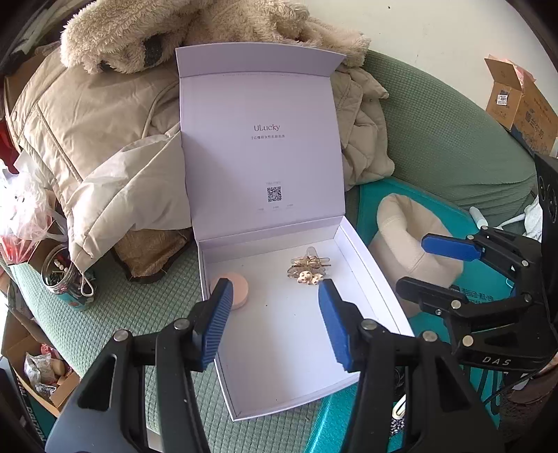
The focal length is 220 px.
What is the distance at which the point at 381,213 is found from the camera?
13.23 inches

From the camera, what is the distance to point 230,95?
0.242m

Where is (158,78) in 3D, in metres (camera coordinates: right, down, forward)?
(-0.161, -0.201, 0.211)

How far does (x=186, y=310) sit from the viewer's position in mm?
261

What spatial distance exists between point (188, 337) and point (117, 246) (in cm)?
29.5

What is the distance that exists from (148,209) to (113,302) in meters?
0.178

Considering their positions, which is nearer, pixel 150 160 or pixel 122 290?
pixel 150 160

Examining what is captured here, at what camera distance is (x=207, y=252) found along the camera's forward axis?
0.290 meters

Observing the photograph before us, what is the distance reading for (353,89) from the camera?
15.56 inches

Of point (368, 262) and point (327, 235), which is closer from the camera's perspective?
point (368, 262)

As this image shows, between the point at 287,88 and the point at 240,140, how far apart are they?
4.22 inches

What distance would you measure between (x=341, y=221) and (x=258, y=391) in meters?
0.275

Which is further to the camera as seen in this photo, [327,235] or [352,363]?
[327,235]

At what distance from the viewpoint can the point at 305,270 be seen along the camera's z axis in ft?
0.947

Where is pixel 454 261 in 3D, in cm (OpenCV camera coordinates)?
(30.7, 6.3, 27.0)

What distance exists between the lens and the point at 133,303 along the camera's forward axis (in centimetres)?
24.7

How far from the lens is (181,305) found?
0.865ft

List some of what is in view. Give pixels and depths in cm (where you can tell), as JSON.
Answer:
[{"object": "beige coat", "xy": [105, 139], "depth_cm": 18.6}, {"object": "green cushion", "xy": [139, 314], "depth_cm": 23.9}, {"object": "gold hair clip", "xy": [308, 270], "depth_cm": 28.9}, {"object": "jar", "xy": [61, 275]}, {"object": "pink round puff", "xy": [236, 291]}]
